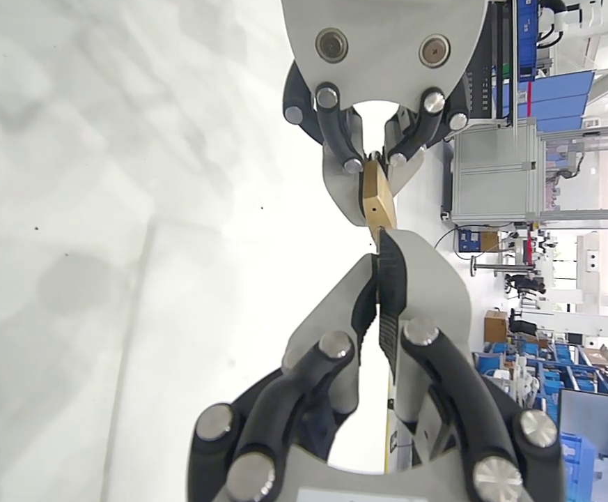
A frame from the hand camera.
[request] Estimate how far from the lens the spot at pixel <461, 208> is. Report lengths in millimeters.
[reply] About 2669 mm
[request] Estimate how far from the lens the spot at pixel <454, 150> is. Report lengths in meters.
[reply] About 2.71 m
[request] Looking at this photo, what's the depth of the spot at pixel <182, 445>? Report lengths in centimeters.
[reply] About 24 cm
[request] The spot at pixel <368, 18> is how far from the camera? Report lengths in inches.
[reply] About 5 in
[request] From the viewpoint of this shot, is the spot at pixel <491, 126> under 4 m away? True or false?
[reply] True
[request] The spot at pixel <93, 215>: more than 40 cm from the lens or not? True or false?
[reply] False
